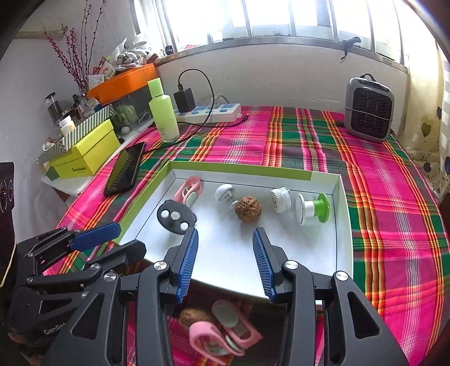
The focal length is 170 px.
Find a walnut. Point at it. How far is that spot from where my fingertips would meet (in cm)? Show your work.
Where the fingertips would meet: pixel (225, 236), depth: about 12.9 cm
Walnut: pixel (247, 209), depth: about 18.1 cm
Ahead = object depth - fingertip depth = 18.1 - 12.9 = 5.2 cm
Right of the fingertips: about 2.4 cm
Down from the fingertips: about -1.5 cm
Distance = sqrt(ahead^2 + right^2 + down^2) = sqrt(5.2^2 + 2.4^2 + (-1.5)^2) = 5.9 cm
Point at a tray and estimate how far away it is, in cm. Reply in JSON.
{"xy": [225, 263], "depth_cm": 16.5}
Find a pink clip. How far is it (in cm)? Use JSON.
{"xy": [193, 186], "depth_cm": 22.9}
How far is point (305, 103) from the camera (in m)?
0.48
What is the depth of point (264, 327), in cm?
11.2
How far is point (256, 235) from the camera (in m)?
0.11
